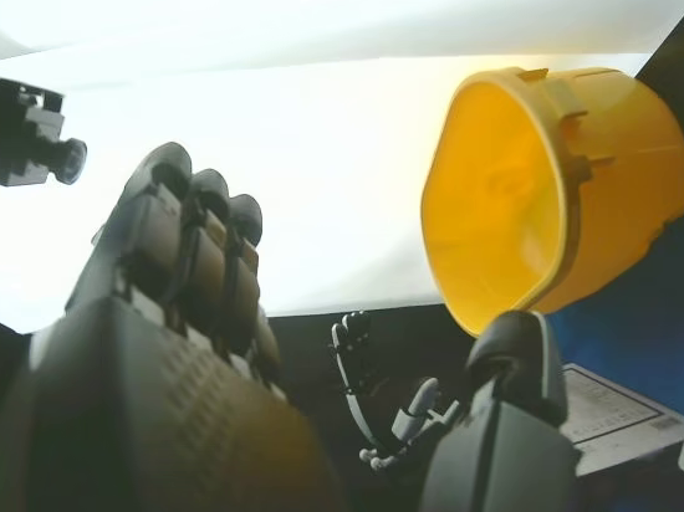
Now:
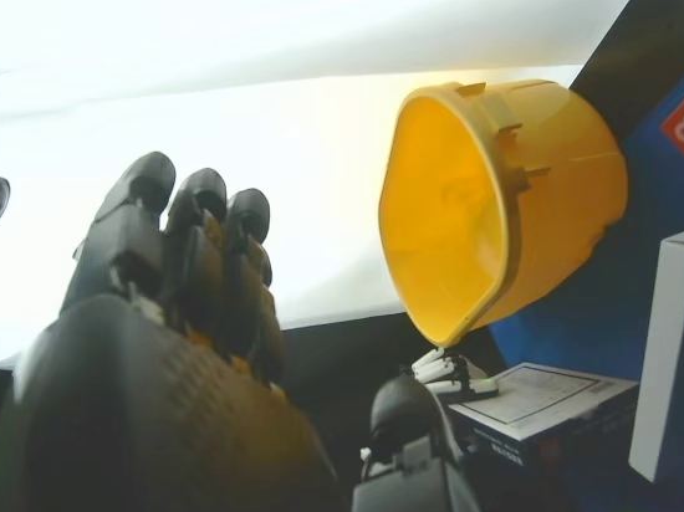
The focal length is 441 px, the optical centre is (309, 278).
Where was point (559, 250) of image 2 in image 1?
[615, 244]
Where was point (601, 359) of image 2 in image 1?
[649, 360]
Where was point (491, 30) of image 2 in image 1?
[560, 13]
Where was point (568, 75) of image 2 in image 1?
[635, 64]
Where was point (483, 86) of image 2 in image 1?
[545, 72]
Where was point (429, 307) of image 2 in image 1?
[469, 299]
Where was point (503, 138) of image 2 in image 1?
[566, 125]
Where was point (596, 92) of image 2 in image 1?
[663, 83]
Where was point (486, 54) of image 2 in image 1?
[551, 39]
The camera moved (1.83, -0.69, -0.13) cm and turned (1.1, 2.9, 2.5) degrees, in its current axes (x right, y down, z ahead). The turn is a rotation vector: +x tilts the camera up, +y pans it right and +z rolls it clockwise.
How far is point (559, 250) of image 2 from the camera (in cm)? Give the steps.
Same point in image 1: (615, 244)
Lens distortion: too large to triangulate
Depth by eye ≈ 29.9 cm
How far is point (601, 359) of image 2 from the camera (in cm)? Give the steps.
Same point in image 1: (649, 360)
Lens distortion: too large to triangulate
Depth by eye ≈ 37.7 cm
